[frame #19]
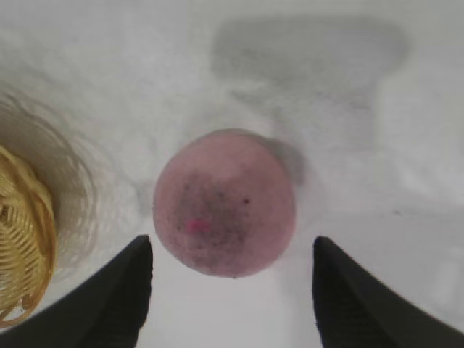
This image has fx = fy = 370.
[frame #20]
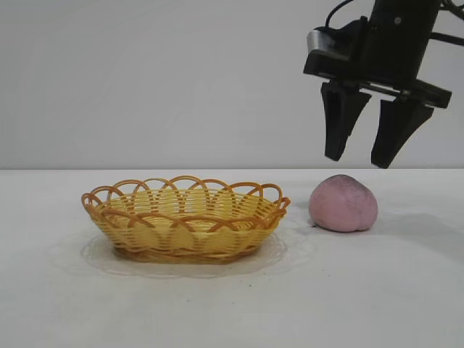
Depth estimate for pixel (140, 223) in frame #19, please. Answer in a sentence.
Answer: It's 21.2 cm away.
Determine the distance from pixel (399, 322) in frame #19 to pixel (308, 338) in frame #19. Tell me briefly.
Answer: Around 14.3 cm, point to point.
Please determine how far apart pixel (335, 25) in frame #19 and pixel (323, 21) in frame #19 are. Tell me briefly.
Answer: Straight line: 0.5 cm.
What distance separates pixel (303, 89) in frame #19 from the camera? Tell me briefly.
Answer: Depth: 17.1 cm.
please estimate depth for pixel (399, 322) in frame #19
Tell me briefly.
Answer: Close to 7.5 cm.
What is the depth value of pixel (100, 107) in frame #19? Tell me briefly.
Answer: Estimated at 19.8 cm.
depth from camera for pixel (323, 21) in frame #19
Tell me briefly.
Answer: 16.3 cm.
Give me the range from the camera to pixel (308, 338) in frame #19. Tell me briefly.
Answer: Roughly 20.3 cm.
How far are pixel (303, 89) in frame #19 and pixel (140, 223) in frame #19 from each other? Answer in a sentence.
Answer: It comes to 11.6 cm.
